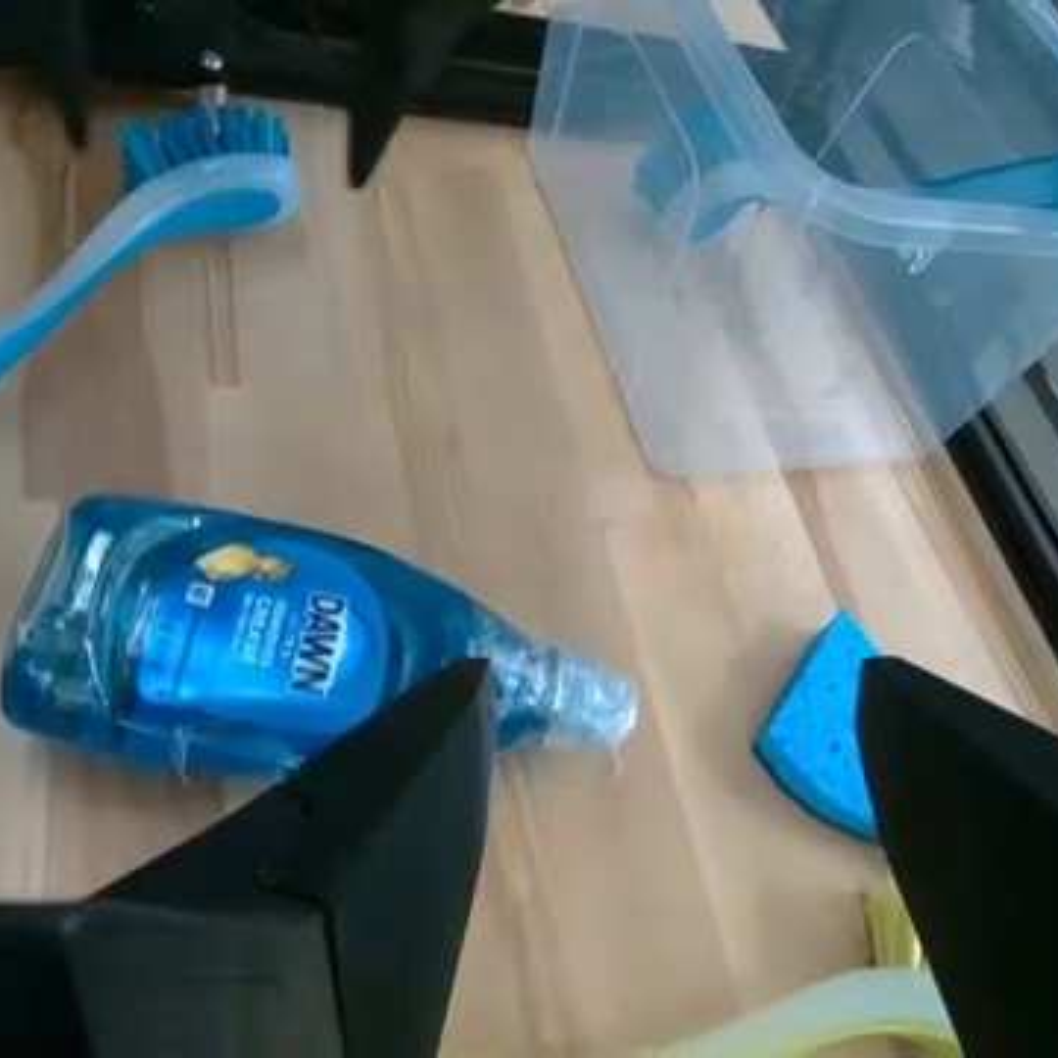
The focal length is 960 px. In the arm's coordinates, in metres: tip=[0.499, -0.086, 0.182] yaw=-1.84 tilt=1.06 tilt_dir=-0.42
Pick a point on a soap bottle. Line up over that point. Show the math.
Soap bottle: pixel (224, 630)
Going straight down, the gripper lands at: (455, 1029)
Offset right in the image ~ -0.075 m
Offset up in the image ~ 0.080 m
Image right, in the arm's axes = (cos(yaw), sin(yaw)) = (cos(-1.84), sin(-1.84)) = (-0.266, -0.964)
Image up, in the arm's axes = (-sin(yaw), cos(yaw)) = (0.964, -0.266)
Move = offset right * image right + offset up * image up = -0.075 * (-0.266, -0.964) + 0.080 * (0.964, -0.266) = (0.097, 0.051) m
Target = tip + move = (0.499, -0.086) + (0.097, 0.051) = (0.596, -0.035) m
Length of the move = sqrt(0.097**2 + 0.051**2) = 0.110 m
Lined up before moving (within 0.02 m)? 0.110 >= 0.02, so no
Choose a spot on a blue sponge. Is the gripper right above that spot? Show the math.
Blue sponge: pixel (806, 736)
Going straight down, the gripper lands at: (455, 1029)
Offset right in the image ~ 0.106 m
Offset up in the image ~ 0.091 m
Image right, in the arm's axes = (cos(yaw), sin(yaw)) = (cos(-1.84), sin(-1.84)) = (-0.266, -0.964)
Image up, in the arm's axes = (-sin(yaw), cos(yaw)) = (0.964, -0.266)
Move = offset right * image right + offset up * image up = 0.106 * (-0.266, -0.964) + 0.091 * (0.964, -0.266) = (0.060, -0.126) m
Target = tip + move = (0.499, -0.086) + (0.060, -0.126) = (0.559, -0.212) m
Length of the move = sqrt(0.060**2 + (-0.126)**2) = 0.140 m
Lined up (within 0.02 m)? 0.140 >= 0.02, so no
